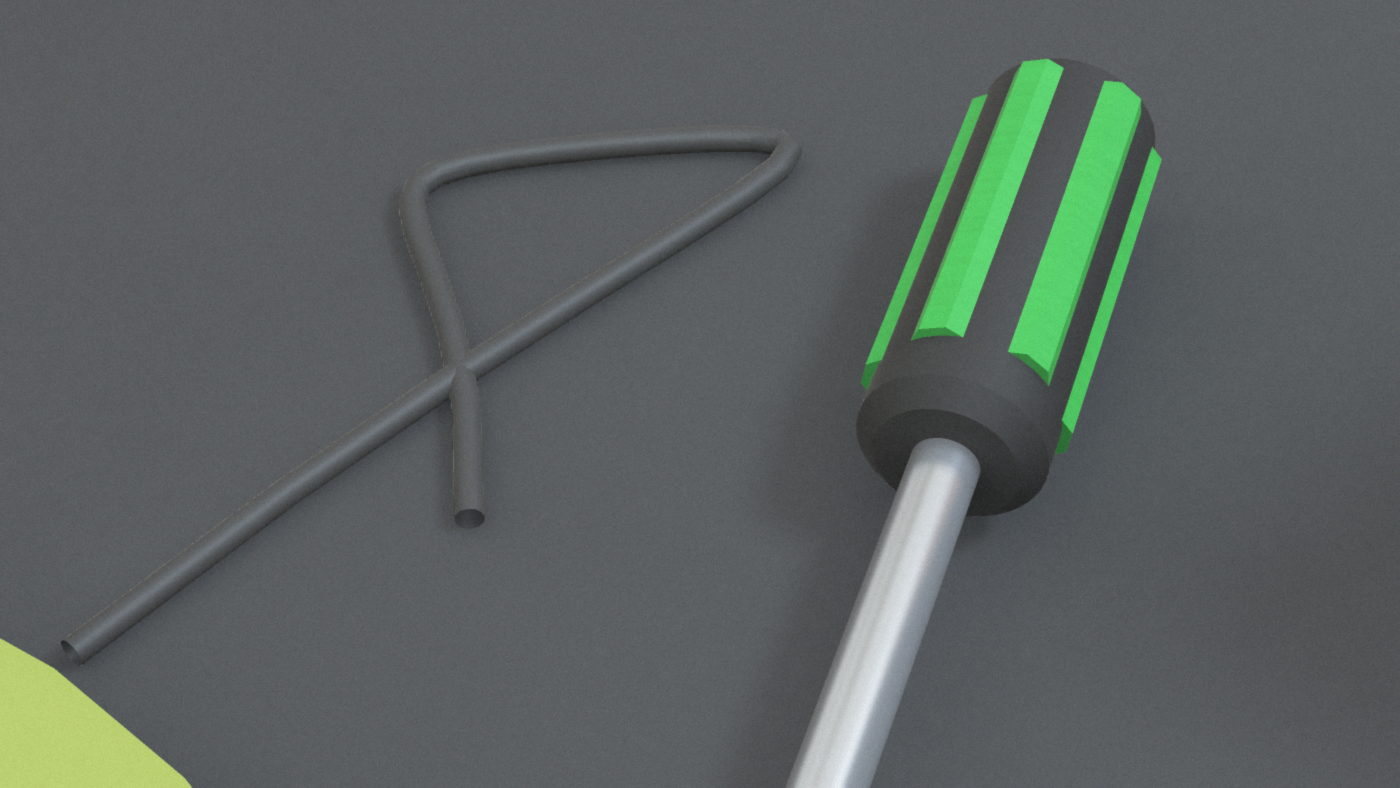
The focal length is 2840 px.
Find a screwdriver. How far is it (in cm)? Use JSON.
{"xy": [982, 362], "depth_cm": 34.7}
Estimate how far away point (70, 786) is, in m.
0.316
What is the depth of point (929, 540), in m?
0.338
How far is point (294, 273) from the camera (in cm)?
39.4
